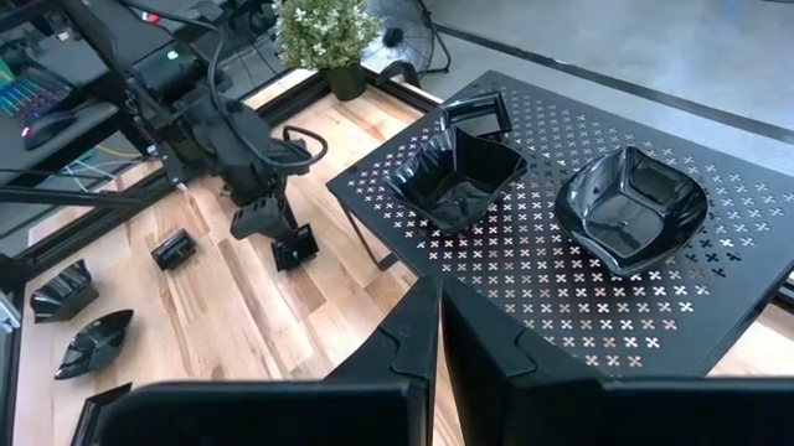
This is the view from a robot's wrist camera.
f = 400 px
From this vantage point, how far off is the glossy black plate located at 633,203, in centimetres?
27.6cm or so.
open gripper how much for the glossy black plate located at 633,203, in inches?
3.1in wide.
